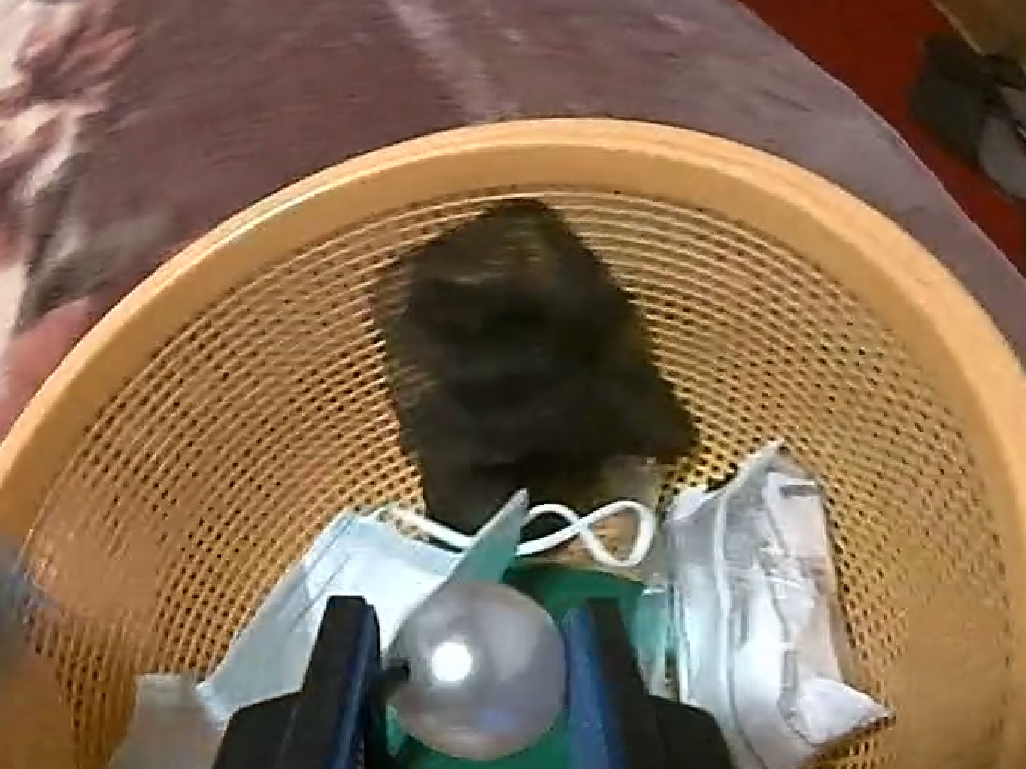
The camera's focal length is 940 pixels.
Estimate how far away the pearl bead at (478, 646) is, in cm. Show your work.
Actual size ≈ 2.4 cm
Edges: (478, 578), (478, 762)
Apparent size = 762 - 578 = 184 px
Distance from the camera = focal length × actual size / apparent size = 940 × 2.4 / 184 = 12.3 cm
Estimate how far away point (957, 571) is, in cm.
16.8
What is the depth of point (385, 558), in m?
0.257
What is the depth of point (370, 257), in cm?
27.6
